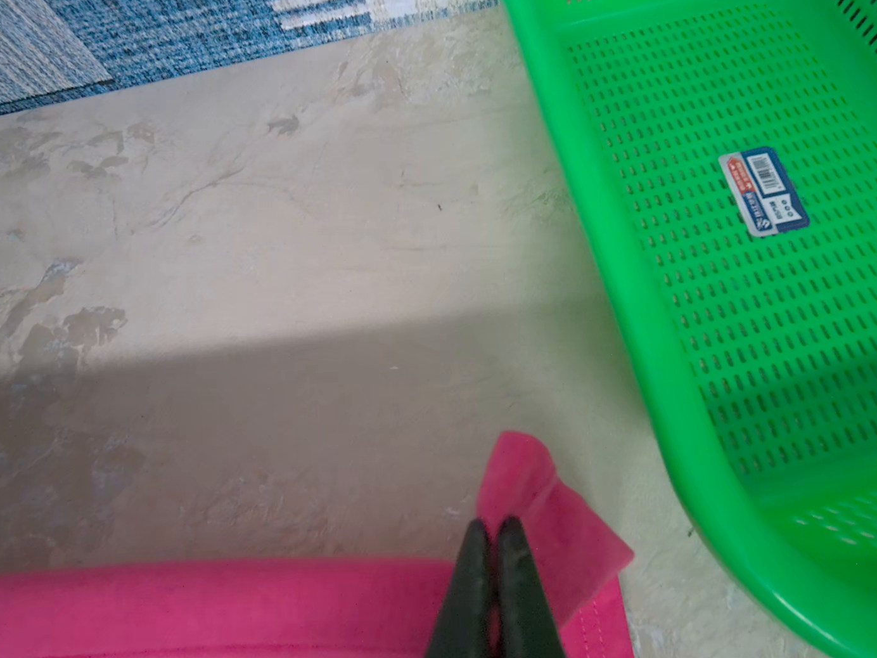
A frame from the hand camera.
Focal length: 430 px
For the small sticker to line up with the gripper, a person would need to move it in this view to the left.
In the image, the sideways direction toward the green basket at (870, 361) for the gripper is right.
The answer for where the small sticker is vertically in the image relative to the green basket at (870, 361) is up.
